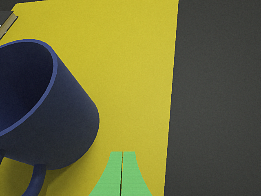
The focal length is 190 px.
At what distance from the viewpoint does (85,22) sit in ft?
0.899

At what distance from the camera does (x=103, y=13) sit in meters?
0.277

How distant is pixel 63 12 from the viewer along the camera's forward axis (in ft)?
0.987

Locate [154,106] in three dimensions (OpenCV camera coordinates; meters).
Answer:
(0.023, 0.008, 0.182)

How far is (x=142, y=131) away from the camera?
0.565 feet

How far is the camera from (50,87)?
0.378 ft

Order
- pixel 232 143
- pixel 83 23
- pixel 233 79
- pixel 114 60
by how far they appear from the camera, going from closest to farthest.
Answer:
pixel 232 143 → pixel 233 79 → pixel 114 60 → pixel 83 23

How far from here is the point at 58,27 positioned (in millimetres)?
282

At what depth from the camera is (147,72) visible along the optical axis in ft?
0.672

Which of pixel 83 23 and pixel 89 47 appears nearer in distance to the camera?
pixel 89 47

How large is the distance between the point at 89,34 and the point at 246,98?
0.665ft

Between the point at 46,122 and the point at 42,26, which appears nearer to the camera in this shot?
the point at 46,122

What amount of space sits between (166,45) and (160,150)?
4.76 inches

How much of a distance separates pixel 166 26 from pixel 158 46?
3.3cm

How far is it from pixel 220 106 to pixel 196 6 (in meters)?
0.144

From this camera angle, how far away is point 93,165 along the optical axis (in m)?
0.165

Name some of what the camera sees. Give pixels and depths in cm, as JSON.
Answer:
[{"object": "mug", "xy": [51, 119], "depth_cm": 12.1}]

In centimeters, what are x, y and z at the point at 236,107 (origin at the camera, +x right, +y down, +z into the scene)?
(9.2, 0.8, 16.6)
